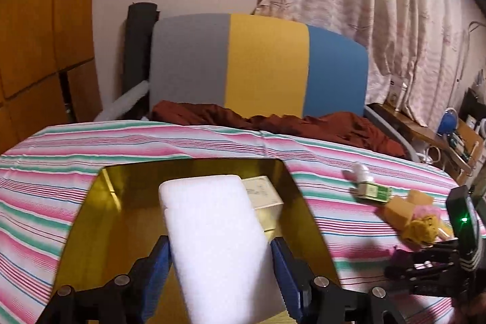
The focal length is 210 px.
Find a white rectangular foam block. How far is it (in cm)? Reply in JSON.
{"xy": [219, 250], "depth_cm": 11.1}
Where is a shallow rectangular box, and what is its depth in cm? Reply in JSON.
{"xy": [114, 219], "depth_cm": 26.8}
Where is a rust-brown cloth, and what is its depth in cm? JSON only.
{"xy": [289, 122], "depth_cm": 47.4}
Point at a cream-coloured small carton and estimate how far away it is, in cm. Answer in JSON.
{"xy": [264, 201], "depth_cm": 23.1}
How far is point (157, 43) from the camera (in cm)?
79.4
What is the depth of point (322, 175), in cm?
35.9
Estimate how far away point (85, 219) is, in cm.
21.8
